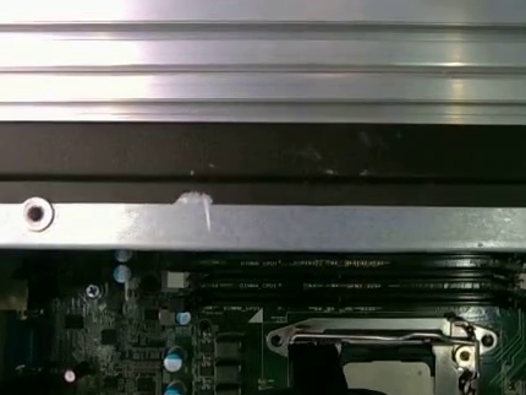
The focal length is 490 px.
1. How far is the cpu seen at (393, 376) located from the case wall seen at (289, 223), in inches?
6.5
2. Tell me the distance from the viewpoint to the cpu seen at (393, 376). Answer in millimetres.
208
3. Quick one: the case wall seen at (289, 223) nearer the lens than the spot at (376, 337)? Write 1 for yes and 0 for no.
1
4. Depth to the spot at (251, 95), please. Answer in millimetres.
248
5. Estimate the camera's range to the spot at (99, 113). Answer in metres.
0.248
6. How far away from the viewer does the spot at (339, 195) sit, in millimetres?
70
